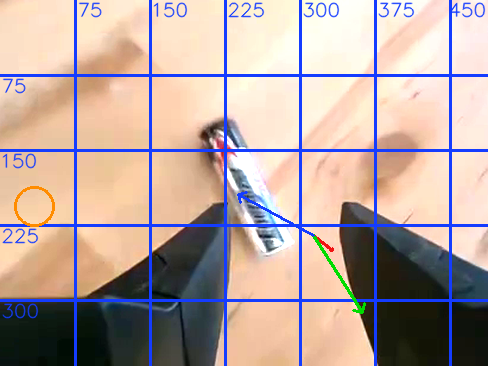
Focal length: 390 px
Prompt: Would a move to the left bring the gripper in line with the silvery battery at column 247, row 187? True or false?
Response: true

